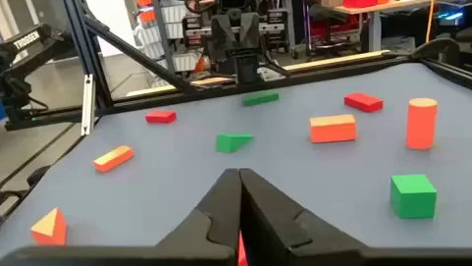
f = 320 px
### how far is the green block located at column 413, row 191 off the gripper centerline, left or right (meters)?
right: 0.181 meters

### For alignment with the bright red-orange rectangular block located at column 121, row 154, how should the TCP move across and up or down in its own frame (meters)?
left: 0.151 meters / down: 0.169 meters

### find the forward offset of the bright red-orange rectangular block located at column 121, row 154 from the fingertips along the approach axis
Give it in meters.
0.370 meters

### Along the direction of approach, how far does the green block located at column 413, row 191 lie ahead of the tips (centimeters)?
15.6 centimeters

